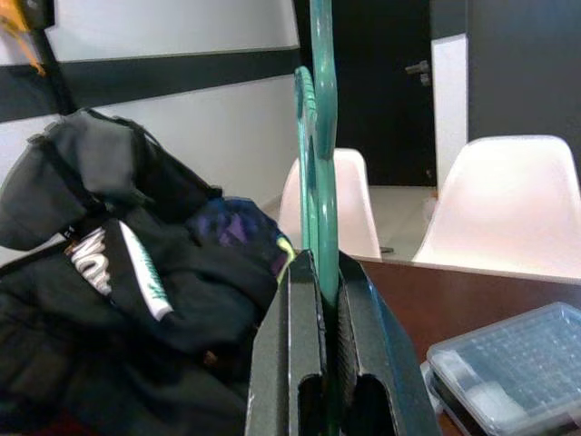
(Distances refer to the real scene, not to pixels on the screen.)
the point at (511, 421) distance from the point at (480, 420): 2.4 centimeters
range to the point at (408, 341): 7.5 centimeters
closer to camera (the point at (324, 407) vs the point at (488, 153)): The point at (324, 407)
